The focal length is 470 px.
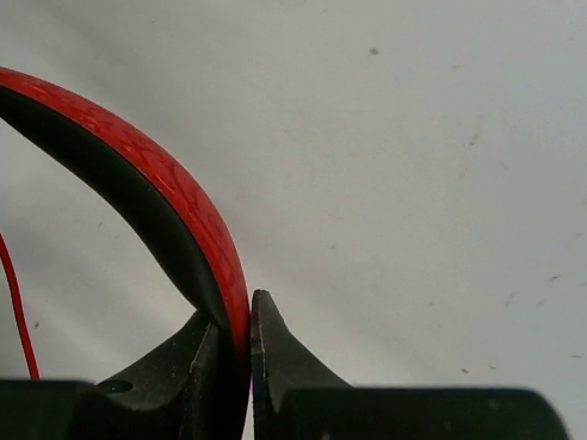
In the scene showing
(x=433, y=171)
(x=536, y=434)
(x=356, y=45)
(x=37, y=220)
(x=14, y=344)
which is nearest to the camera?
(x=536, y=434)

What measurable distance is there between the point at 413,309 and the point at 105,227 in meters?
0.227

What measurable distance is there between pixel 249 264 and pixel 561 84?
33.2 cm

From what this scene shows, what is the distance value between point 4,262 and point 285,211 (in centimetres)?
19.4

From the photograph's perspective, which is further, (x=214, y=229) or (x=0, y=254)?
(x=0, y=254)

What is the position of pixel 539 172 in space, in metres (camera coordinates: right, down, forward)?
(0.205, -0.039, 0.406)

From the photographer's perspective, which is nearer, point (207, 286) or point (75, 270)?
point (207, 286)

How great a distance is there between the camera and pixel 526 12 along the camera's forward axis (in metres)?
0.464

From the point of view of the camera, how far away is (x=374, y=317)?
0.333 metres

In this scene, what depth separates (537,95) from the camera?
0.433 metres

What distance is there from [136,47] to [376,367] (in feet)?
0.995

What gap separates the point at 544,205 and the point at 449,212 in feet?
0.281

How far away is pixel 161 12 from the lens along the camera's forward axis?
383 mm

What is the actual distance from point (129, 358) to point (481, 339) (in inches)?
9.80

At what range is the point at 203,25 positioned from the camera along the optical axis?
1.270 feet

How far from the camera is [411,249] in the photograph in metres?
0.357

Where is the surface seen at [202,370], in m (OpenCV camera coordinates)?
(-0.018, 0.029, 0.088)

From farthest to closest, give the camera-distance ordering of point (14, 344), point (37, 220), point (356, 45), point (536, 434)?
point (356, 45), point (37, 220), point (14, 344), point (536, 434)

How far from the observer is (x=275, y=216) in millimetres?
344

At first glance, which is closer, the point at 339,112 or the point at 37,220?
the point at 37,220

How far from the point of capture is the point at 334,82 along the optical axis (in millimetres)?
394

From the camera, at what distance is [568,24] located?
47.0cm

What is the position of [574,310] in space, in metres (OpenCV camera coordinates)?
(0.216, 0.070, 0.368)
